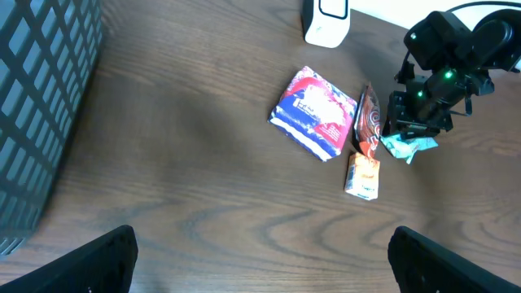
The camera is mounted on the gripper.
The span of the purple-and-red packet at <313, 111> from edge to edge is 5.4in.
